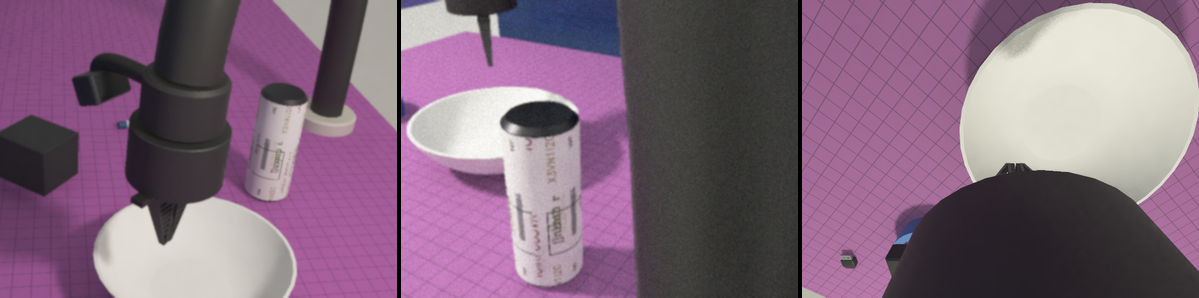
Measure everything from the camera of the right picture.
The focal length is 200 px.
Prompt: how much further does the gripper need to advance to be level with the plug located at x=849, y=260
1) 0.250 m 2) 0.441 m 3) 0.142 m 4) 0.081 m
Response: 4) 0.081 m

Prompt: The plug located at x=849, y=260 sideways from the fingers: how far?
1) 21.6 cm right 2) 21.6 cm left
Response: 2) 21.6 cm left

